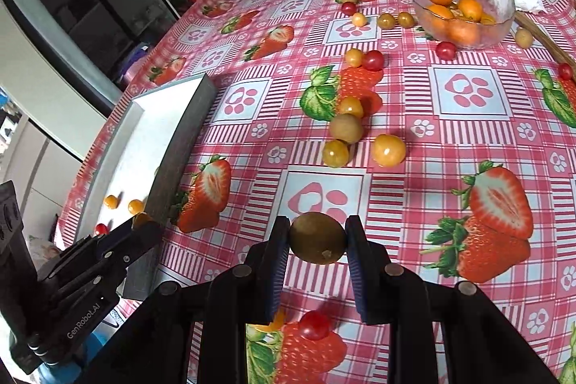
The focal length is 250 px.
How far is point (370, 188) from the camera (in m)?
0.180
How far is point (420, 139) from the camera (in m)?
0.185
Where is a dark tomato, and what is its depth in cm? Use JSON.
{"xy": [314, 327], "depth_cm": 12.8}
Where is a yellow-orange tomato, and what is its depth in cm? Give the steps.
Position in the image: (388, 149)
Opposite edges: (387, 166), (389, 134)
Size in pixels = sqrt((389 - 387)^2 + (166 - 134)^2) = 32 px
Physical size: about 2.2 cm
Depth = focal length * physical size / size in pixels = 250 * 2.2 / 32 = 17.2 cm
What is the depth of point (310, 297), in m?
0.153
